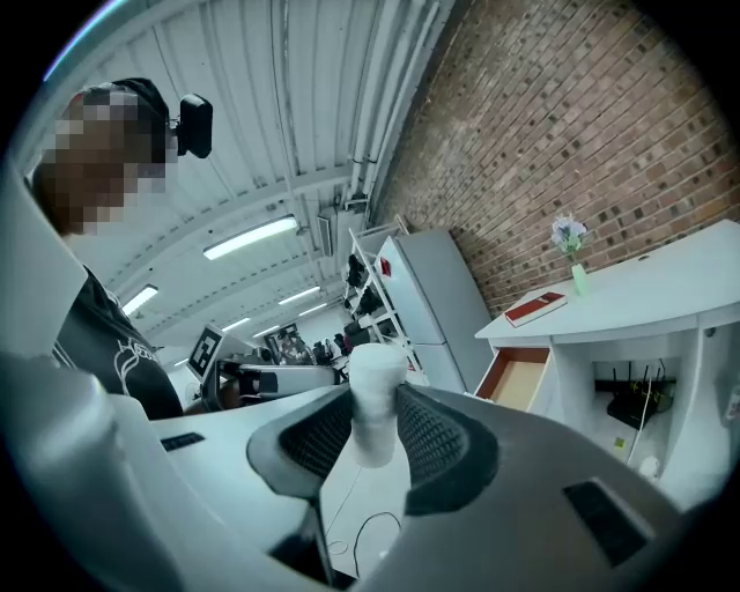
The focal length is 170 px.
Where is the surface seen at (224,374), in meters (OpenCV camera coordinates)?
(-0.169, 0.089, 0.155)

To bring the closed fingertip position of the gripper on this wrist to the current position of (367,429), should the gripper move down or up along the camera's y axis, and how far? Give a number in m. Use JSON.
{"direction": "down", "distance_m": 0.038}

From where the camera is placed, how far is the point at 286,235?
109.23 inches

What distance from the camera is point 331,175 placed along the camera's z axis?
192.2cm

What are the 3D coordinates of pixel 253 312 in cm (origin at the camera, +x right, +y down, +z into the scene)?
(-315.5, 42.2, 412.9)

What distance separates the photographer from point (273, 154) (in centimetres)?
141.1

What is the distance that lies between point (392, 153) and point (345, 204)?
0.94 m

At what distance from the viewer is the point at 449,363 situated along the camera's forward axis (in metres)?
1.18

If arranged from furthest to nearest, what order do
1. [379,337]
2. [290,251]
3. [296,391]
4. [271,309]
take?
[271,309] > [290,251] > [379,337] > [296,391]

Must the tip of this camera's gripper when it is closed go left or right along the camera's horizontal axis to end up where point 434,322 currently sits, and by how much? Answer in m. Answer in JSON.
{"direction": "right", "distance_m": 0.454}

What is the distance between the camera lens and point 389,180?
1.99 m

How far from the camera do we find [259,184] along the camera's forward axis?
1654 mm

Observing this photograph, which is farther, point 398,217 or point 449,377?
point 398,217

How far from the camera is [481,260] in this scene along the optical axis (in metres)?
1.31

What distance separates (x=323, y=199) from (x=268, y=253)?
1496 millimetres

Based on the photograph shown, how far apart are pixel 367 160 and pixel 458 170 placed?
1104 millimetres

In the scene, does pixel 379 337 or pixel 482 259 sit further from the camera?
pixel 379 337

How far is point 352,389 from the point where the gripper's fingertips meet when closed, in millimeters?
9

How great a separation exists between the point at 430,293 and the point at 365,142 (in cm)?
166.3

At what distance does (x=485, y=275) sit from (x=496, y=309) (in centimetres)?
31.1

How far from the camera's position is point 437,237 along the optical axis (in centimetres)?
138.1

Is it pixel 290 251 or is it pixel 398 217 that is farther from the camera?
pixel 290 251

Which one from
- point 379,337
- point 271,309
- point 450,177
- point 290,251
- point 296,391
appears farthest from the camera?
point 271,309

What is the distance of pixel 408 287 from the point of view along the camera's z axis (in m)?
1.30

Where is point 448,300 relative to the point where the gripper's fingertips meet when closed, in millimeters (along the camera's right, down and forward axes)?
(589, -30, 1161)

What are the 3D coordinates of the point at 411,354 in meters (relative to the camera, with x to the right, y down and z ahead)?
(0.399, 0.585, 1.700)

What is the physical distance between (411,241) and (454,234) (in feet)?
1.65
